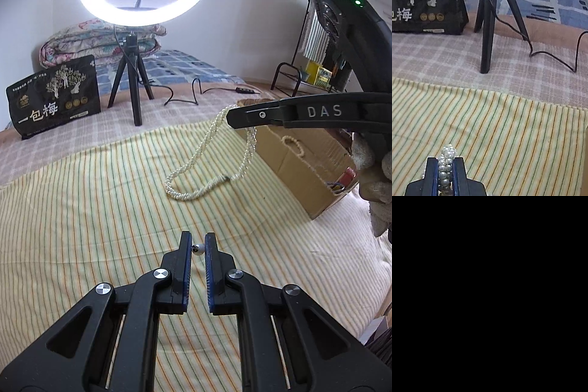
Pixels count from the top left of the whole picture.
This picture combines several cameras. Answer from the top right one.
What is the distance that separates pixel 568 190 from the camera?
0.22 m

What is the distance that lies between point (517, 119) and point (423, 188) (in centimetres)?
21.0

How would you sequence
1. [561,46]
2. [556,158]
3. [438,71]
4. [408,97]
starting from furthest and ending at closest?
[561,46] > [438,71] > [408,97] > [556,158]

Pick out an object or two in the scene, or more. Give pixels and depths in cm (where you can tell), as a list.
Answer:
- ring light tripod (489, 17)
- black bag (414, 2): 40.1 cm

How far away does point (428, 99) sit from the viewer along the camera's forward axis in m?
0.31

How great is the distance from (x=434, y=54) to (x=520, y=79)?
16.9 centimetres

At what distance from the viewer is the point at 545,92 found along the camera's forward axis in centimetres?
32.6

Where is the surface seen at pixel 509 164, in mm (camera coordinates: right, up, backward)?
(24, -78, -244)

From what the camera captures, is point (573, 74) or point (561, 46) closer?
point (573, 74)

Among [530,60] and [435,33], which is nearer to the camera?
[530,60]

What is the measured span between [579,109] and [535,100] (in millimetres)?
69

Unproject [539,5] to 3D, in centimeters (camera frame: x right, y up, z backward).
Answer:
(16.0, 27.7, -59.3)

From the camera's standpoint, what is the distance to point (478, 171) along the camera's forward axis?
0.783 feet

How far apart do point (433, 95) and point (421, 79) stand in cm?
4.4

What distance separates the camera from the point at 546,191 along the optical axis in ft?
0.72

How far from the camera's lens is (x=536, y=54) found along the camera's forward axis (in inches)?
15.30

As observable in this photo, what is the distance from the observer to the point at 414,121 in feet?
0.93

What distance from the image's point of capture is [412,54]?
0.39 m
